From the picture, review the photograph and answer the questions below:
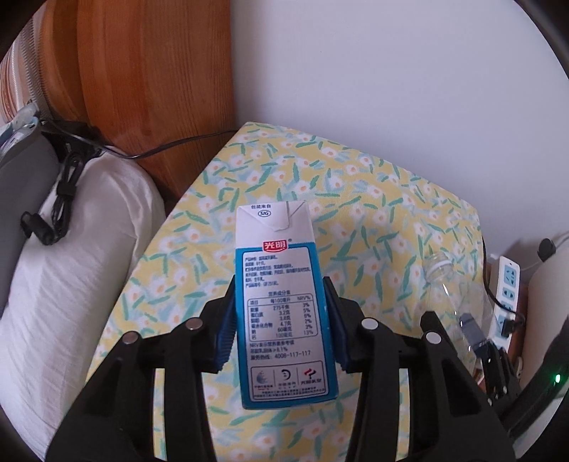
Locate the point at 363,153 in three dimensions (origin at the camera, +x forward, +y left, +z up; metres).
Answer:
(0.266, -0.111, 0.105)

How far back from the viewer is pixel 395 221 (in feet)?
0.73

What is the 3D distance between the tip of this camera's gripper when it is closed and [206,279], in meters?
0.08

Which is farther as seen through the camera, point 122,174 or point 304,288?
point 122,174

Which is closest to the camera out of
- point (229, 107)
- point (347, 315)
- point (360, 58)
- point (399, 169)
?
point (347, 315)

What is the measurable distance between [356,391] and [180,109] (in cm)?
32.1

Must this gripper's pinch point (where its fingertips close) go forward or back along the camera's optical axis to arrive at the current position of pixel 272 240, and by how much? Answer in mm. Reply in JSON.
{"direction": "back", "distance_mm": 19}

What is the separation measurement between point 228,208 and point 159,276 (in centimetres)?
9.5

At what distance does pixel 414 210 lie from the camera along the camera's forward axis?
0.757 ft

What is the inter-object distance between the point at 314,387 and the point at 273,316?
0.120 feet

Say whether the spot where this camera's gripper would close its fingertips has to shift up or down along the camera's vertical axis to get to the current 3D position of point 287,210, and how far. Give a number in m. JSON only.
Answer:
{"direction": "up", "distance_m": 0.046}

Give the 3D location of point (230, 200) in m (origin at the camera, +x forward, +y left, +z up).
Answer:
(0.219, 0.052, 0.032)

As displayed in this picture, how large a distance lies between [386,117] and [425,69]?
0.299ft

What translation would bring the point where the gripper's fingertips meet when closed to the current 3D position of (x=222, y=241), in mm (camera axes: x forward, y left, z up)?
(68, 54, 26)

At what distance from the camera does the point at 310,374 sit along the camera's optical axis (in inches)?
2.99

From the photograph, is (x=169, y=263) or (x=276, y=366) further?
(x=169, y=263)

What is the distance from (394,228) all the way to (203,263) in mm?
199

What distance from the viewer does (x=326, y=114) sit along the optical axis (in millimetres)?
271

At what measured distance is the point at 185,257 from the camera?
188mm

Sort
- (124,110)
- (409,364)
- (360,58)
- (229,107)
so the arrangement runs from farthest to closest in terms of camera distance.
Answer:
(229,107) → (360,58) → (124,110) → (409,364)

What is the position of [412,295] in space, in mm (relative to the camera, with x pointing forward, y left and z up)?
(184, -132, -64)

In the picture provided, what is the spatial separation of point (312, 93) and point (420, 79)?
14.6 centimetres

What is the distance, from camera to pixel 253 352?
8.1 centimetres

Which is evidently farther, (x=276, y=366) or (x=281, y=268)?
(x=281, y=268)

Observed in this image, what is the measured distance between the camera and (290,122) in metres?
0.30

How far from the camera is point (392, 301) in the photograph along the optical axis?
0.597ft

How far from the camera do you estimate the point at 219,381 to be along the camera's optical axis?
142mm
